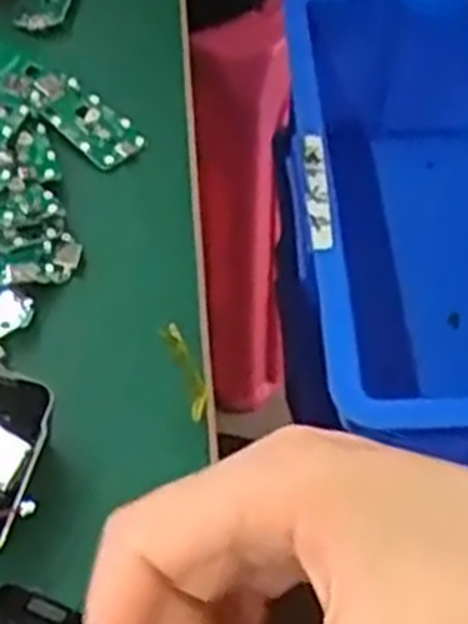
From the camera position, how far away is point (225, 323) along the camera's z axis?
1.229 m

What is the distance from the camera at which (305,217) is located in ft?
2.186

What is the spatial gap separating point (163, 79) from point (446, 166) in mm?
408

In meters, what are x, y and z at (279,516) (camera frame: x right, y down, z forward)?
(0.010, 0.045, 0.229)

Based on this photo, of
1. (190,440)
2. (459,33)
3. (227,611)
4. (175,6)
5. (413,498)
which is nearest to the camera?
(413,498)

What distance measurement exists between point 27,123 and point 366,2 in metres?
0.404

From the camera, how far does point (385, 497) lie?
0.763ft

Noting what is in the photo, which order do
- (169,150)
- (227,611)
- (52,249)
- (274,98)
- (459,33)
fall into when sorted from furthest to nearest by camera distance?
1. (274,98)
2. (459,33)
3. (169,150)
4. (52,249)
5. (227,611)

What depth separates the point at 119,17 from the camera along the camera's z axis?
59.7 cm

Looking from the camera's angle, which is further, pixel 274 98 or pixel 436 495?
pixel 274 98

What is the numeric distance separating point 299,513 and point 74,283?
0.258m

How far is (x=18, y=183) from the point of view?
1.576ft

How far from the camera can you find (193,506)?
23.2cm

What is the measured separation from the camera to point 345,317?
605mm

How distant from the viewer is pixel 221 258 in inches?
45.79

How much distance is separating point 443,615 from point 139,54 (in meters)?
0.419

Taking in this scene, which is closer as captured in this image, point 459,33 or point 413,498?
point 413,498

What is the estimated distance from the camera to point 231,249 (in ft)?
3.785

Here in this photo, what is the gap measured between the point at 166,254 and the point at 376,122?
465mm

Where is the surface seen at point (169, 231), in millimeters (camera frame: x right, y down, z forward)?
(-30, -37, 484)

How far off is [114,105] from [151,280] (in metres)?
0.116

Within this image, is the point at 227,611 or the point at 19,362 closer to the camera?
the point at 227,611

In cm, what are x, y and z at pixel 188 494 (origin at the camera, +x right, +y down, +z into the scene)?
(-1.0, 4.1, 23.3)
